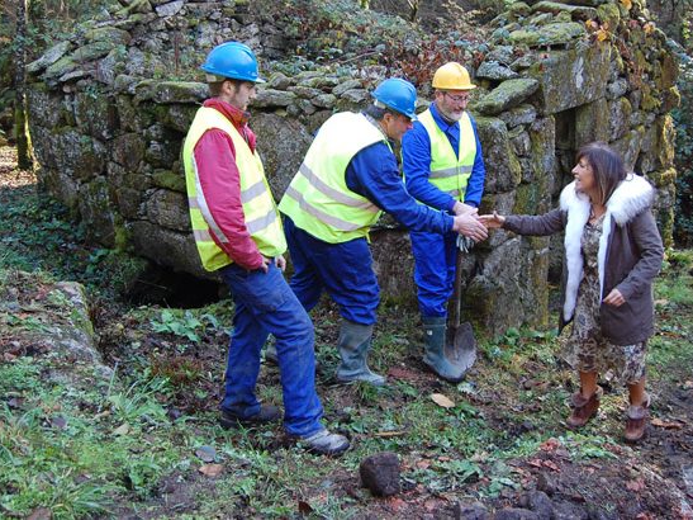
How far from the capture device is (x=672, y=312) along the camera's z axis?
730 cm

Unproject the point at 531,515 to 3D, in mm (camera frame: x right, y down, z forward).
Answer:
(756, 1043, 3099)

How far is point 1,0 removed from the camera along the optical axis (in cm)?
1657

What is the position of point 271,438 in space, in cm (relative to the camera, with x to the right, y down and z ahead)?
(-41, 97, 419)

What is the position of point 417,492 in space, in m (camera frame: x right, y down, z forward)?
(0.31, 1.03, 3.37)

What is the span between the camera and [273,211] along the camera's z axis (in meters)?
4.10

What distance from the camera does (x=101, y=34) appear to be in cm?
862

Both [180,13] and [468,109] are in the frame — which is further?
[180,13]

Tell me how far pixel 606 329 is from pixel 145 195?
4.68 metres

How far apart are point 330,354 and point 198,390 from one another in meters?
1.05

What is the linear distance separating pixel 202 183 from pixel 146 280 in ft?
13.4

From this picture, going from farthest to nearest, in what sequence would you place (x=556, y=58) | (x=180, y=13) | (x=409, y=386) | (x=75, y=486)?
(x=180, y=13) > (x=556, y=58) > (x=409, y=386) > (x=75, y=486)

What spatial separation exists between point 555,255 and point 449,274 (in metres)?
2.95

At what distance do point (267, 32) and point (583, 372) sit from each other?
6.50 metres

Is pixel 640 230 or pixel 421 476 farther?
pixel 640 230

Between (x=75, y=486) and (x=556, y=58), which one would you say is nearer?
(x=75, y=486)

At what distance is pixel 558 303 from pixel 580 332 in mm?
2975

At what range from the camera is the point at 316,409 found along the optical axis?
13.3 feet

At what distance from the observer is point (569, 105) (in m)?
6.79

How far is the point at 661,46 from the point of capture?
9.39 meters

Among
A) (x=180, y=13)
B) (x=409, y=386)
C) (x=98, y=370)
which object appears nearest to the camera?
(x=98, y=370)

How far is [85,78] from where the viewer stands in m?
8.29

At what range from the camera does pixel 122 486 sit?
3111mm
